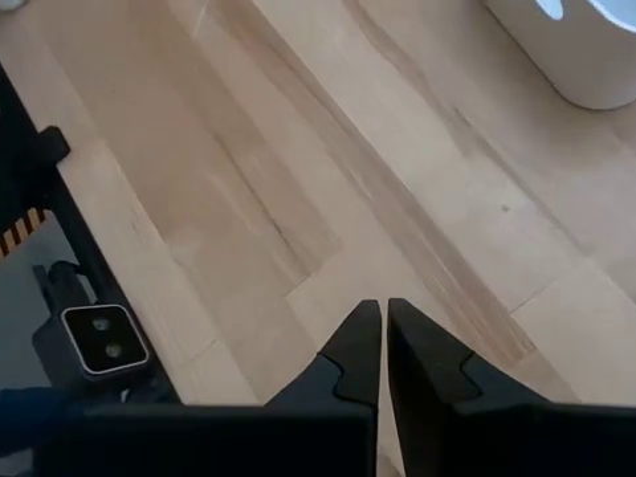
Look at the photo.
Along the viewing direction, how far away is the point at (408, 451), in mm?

81 mm.

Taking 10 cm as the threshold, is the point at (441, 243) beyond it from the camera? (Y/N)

Y.

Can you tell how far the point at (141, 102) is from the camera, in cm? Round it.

30 cm.

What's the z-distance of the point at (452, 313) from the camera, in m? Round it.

0.22 m.

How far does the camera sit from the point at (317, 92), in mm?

259 mm.

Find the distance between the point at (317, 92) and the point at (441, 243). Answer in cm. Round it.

12 cm.

